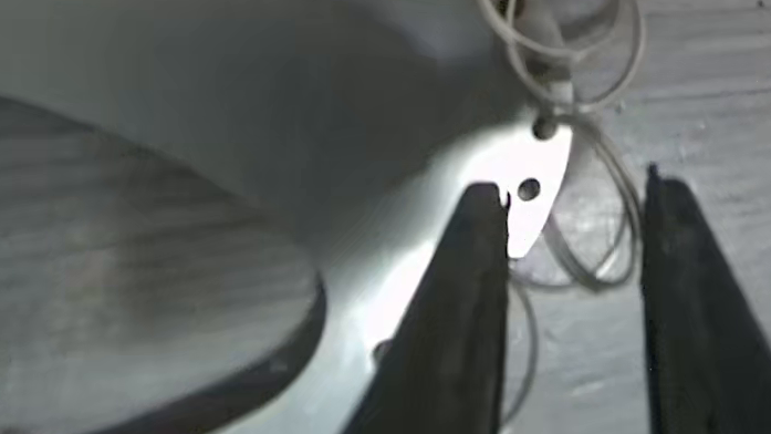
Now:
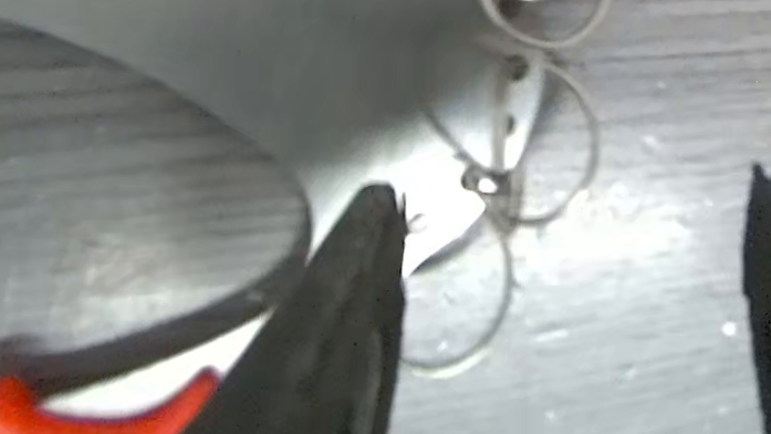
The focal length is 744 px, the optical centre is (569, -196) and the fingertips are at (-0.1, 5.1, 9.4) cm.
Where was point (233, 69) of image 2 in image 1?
[244, 138]
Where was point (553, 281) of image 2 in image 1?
[589, 333]
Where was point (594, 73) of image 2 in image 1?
[632, 116]
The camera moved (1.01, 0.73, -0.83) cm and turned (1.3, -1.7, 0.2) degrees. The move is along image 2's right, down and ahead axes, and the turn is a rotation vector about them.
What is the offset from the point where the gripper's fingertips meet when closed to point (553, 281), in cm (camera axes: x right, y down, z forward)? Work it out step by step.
Match in image 1: (589, 333)
Lens distortion: small
With the camera's turn undone = (589, 333) rotated by (-1.3, 1.7, -0.2) degrees = (614, 359)
Shift in y = 359 - 281 = 78 px
Pixels from centre = 359 - (-196) = 555 px
Depth = (focal length * move down - pixels from centre * move ahead) / shift = (744 * 0.73 - 555 * (-0.83)) / 78 = (543.12 - (-460.65)) / 78 = 1003.77 / 78 = 12.9 cm
Right of the camera ≈ -0.3 cm
Down from the camera ≈ 7.8 cm
Offset = (right, down, depth) - fingertips = (-0.3, 7.8, 12.9) - (-0.1, 5.1, 9.4) = (-0.2, 2.7, 3.5) cm
Between the fingers? no
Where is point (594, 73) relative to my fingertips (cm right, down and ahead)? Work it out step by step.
Match in image 1: (632, 116)
Lens distortion: small
With the camera's turn undone = (632, 116) rotated by (-1.3, 1.7, -0.2) degrees = (656, 137)
Shift in y = 137 - 73 = 64 px
Pixels from centre = 137 - (-196) = 333 px
Depth = (focal length * move down - pixels from centre * move ahead) / shift = (744 * 0.73 - 333 * (-0.83)) / 64 = (543.12 - (-276.39)) / 64 = 819.51 / 64 = 12.8 cm
Right of the camera ≈ 0.4 cm
Down from the camera ≈ 4.3 cm
Offset = (right, down, depth) - fingertips = (0.4, 4.3, 12.8) - (-0.1, 5.1, 9.4) = (0.5, -0.8, 3.4) cm
Between the fingers? no
